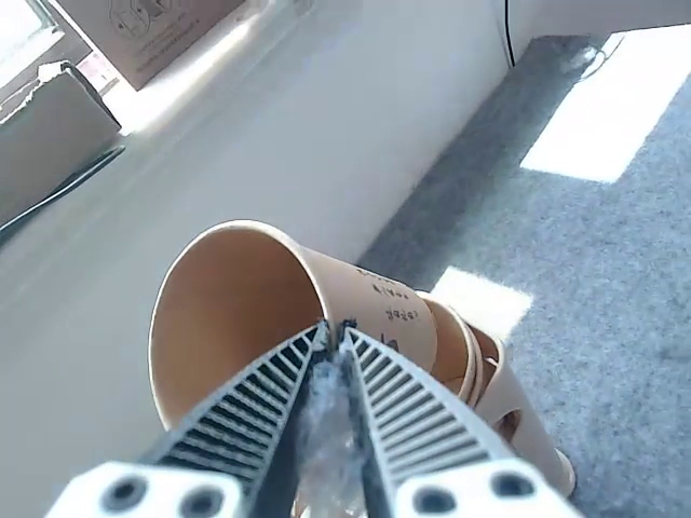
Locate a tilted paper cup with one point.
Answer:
[239, 313]

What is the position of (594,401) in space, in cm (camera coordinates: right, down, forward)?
(16.9, 9.7, 33.1)

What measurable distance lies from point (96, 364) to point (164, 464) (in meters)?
0.36

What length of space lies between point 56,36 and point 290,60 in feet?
1.26

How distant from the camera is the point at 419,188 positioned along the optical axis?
58.4 cm

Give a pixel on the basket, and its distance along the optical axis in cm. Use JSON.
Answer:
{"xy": [517, 421], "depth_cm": 23.7}

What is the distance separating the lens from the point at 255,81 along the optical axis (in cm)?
42.8

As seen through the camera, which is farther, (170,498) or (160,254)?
(160,254)

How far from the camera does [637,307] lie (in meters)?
0.36

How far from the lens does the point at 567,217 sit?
44.1 centimetres

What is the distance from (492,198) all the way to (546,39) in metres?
0.28

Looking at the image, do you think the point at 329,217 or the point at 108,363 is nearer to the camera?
the point at 108,363

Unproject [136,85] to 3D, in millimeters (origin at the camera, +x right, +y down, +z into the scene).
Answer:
(-182, -151, 429)

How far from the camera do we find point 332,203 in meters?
0.52

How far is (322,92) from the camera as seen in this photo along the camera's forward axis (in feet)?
1.56

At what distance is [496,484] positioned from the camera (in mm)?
76

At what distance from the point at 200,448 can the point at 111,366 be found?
0.36 metres

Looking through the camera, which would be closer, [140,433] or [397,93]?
[140,433]

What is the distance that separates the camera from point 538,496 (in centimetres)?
7.2
